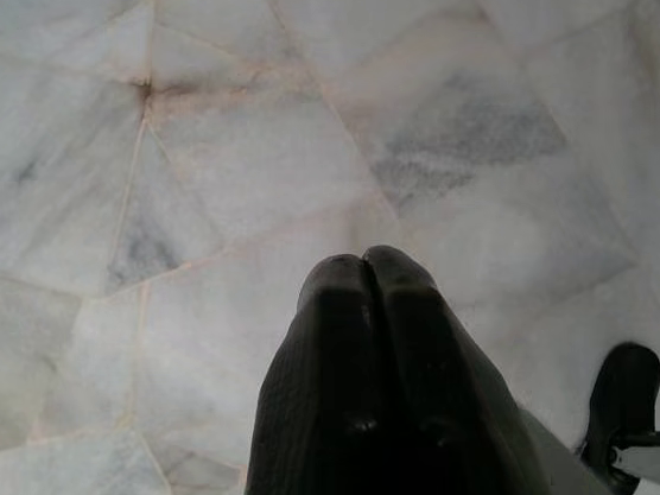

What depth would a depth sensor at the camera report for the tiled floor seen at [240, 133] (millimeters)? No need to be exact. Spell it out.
Six hundred eighty-six millimetres
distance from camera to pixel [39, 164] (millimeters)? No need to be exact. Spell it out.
Seven hundred five millimetres
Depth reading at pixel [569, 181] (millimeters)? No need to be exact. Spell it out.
Six hundred fifty-three millimetres
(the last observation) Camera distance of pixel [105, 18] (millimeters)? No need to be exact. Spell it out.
Seven hundred six millimetres
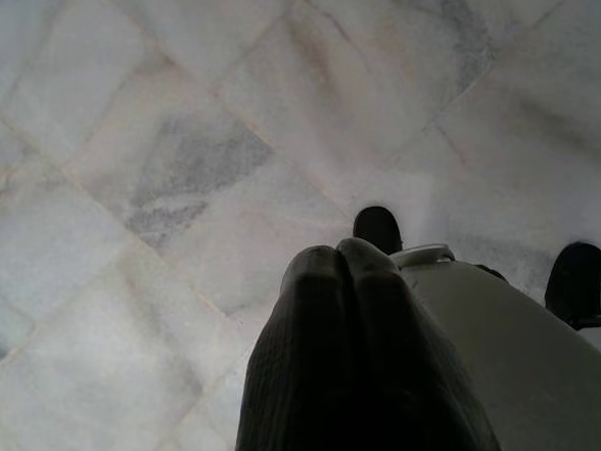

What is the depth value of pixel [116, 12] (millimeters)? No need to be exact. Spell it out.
Six hundred sixty millimetres
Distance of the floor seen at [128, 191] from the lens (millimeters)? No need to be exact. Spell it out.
Six hundred seventy millimetres
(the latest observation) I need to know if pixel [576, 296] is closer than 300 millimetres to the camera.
No
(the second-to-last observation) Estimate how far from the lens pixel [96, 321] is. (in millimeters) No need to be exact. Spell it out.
Six hundred eighty-nine millimetres
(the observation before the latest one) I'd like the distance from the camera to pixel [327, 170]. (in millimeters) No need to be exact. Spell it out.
Six hundred seventy-six millimetres
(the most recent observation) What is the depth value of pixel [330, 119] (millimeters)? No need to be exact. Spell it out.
Six hundred thirty-seven millimetres
